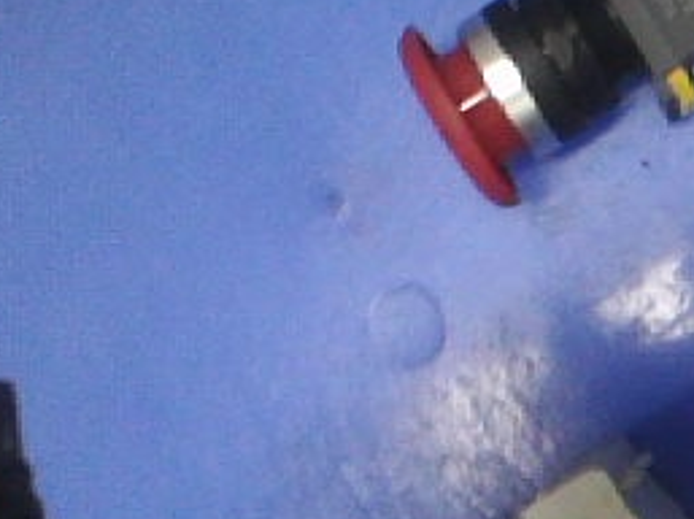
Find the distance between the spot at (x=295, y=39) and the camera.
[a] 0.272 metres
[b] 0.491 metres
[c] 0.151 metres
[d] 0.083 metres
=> a
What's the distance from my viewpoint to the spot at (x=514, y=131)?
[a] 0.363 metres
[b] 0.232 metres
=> b
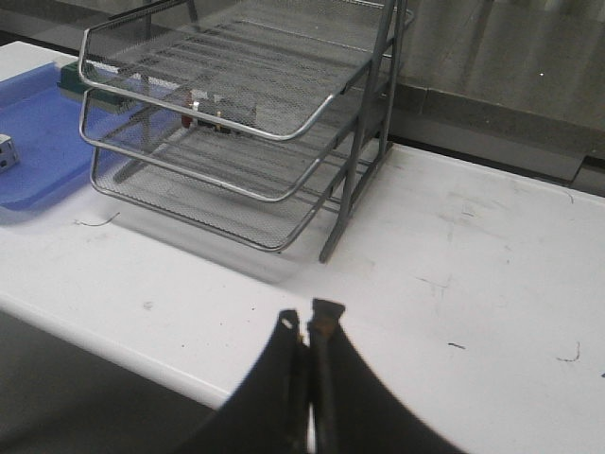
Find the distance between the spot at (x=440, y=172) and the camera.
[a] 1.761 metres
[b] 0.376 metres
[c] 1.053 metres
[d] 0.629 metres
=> d
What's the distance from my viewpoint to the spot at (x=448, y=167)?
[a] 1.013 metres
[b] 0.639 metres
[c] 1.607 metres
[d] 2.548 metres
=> b
